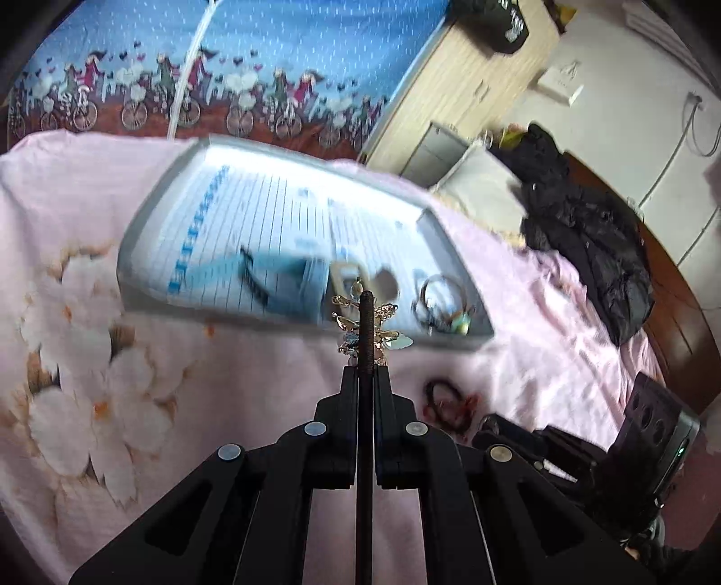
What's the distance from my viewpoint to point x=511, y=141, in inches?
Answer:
Estimated at 40.3 inches.
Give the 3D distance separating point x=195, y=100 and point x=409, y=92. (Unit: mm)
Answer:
About 832 millimetres.
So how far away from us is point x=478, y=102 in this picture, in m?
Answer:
Depth: 1.023 metres.
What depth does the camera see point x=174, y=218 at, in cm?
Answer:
Roughly 20.2 centimetres from the viewpoint.
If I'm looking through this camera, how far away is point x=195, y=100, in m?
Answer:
Close to 0.541 metres.
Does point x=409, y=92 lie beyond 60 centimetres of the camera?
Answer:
Yes
